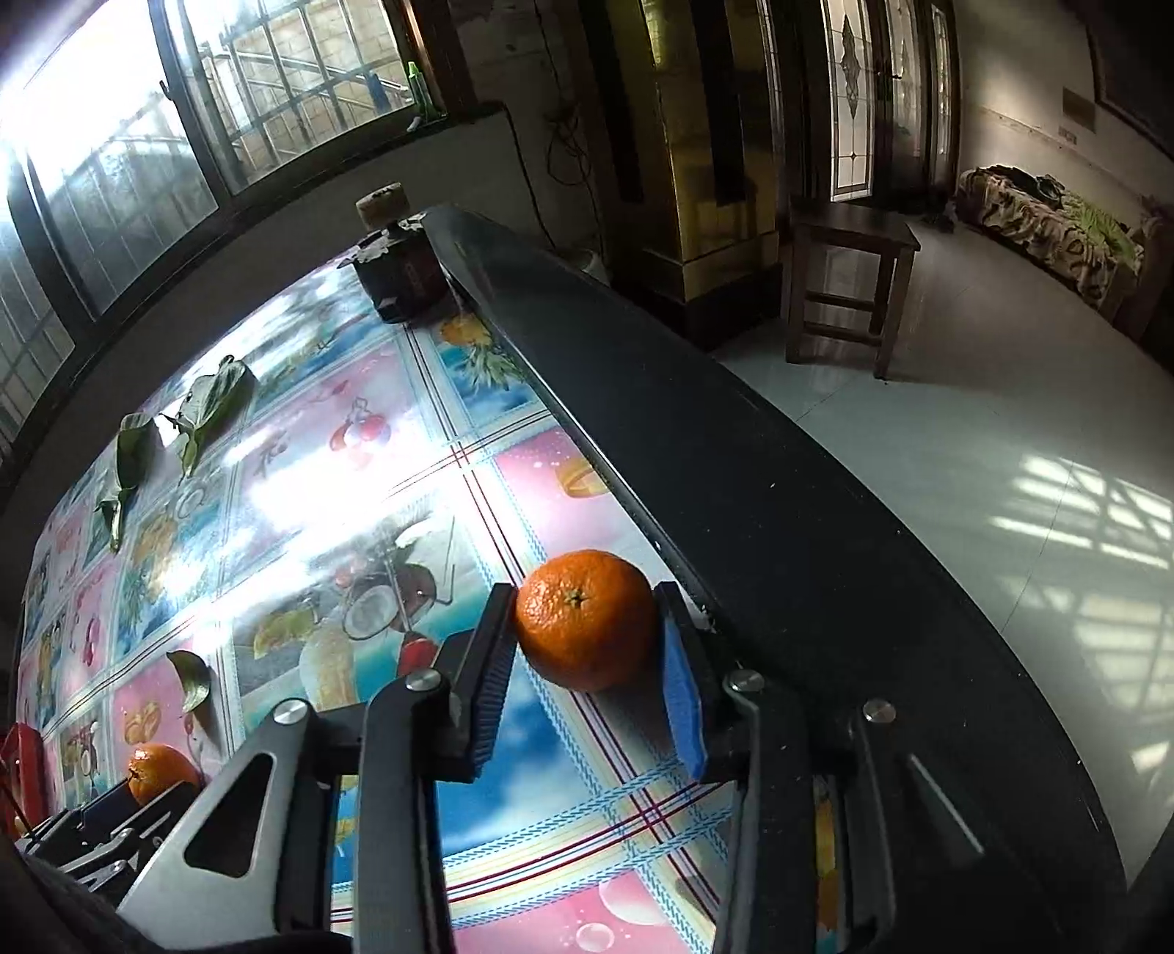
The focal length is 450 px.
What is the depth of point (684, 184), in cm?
96.7
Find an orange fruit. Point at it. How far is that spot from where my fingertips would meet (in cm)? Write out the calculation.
Where the fingertips would meet: pixel (585, 608), depth ≈ 12.9 cm
Orange fruit: pixel (585, 610), depth ≈ 10.1 cm
Ahead = object depth − fingertip depth = 10.1 − 12.9 = -2.8 cm
Right of the fingertips ≈ 0.0 cm
Down from the fingertips ≈ -0.7 cm
Total distance = √(ahead² + right² + down²) = √((-2.8)² + 0.0² + (-0.7)²) = 2.9 cm
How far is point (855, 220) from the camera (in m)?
0.91
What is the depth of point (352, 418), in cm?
22.4
